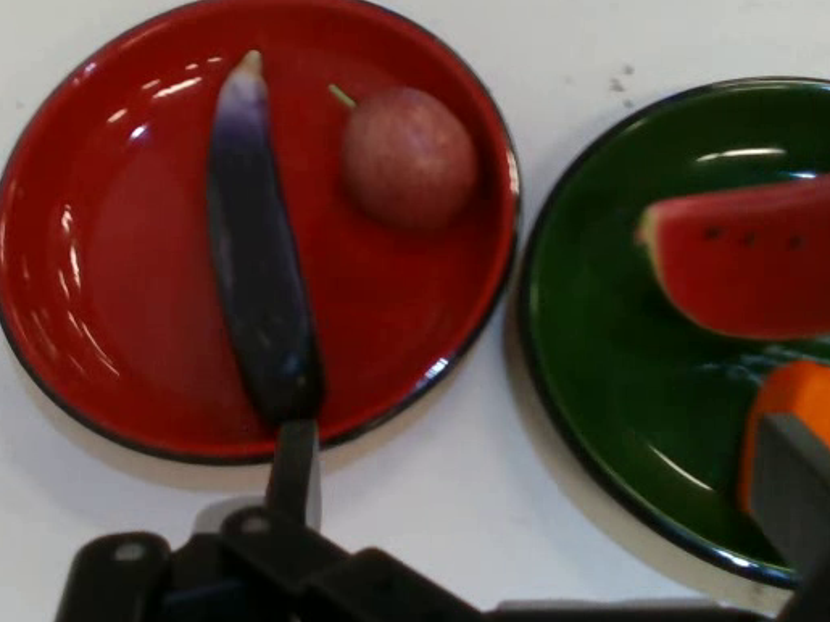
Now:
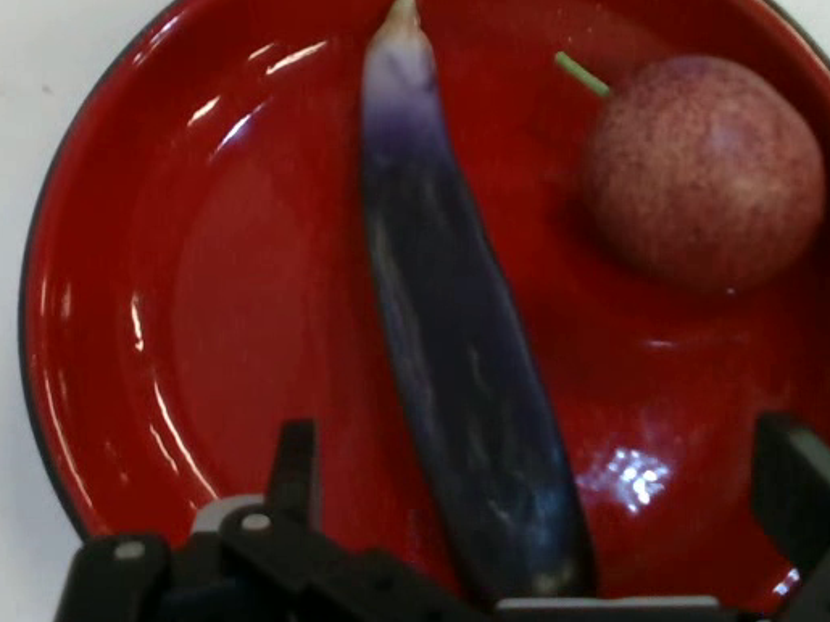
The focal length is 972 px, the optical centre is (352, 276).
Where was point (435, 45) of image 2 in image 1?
[268, 81]
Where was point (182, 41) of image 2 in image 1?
[105, 72]
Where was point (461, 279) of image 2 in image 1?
[258, 212]
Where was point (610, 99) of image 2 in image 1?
[353, 110]
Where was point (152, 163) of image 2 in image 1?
[82, 150]
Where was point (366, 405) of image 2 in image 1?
[208, 300]
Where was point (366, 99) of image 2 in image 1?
[217, 110]
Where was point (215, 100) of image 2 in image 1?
[124, 110]
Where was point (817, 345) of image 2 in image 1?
[472, 260]
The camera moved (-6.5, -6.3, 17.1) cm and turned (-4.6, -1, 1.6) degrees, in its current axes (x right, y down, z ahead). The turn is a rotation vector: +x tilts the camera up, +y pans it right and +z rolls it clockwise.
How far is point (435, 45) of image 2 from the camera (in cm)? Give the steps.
In image 1: (268, 81)
Lens distortion: small
Without the rotation = (268, 81) rotated by (4.6, 1, -1.6) degrees = (277, 1)
Disparity in x = 277 - 435 = -158 px
Pixels from centre = 277 - 352 = -75 px
Depth = (focal length × move right - pixels from centre × move ahead) / disparity = (972 × (-6.5) - (-75) × 17.1) / (-158) = (-6318 - (-1282.5)) / (-158) = -5035.5 / (-158) = 31.9 cm
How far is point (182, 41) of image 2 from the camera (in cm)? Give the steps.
In image 1: (105, 72)
Lens distortion: small
Without the rotation = (105, 72) rotated by (4.6, 1, -1.6) degrees = (111, -3)
Disparity in x = 111 - 182 = -71 px
Pixels from centre = 111 - 352 = -241 px
Depth = (focal length × move right - pixels from centre × move ahead) / disparity = (972 × (-6.5) - (-241) × 17.1) / (-71) = (-6318 - (-4121.1)) / (-71) = -2196.9 / (-71) = 30.9 cm
